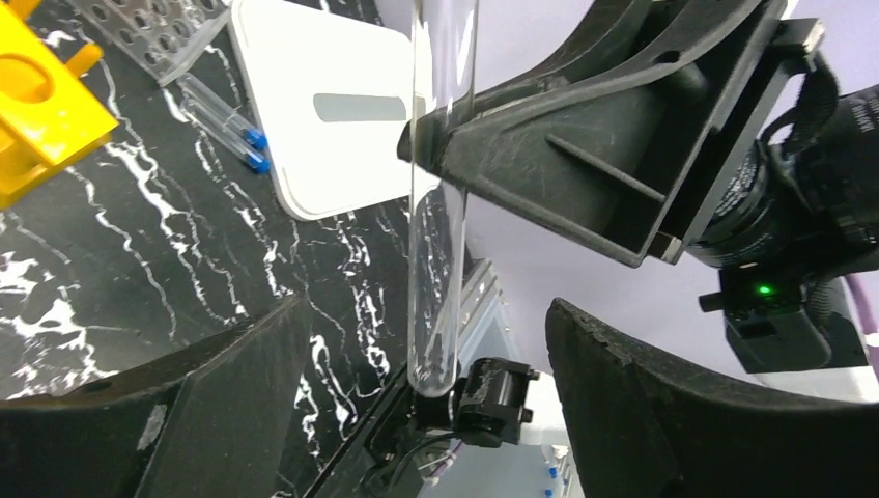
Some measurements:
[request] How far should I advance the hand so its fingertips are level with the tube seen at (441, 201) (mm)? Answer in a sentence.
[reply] The approach-axis offset between the TCP and the tube seen at (441, 201) is 15 millimetres.
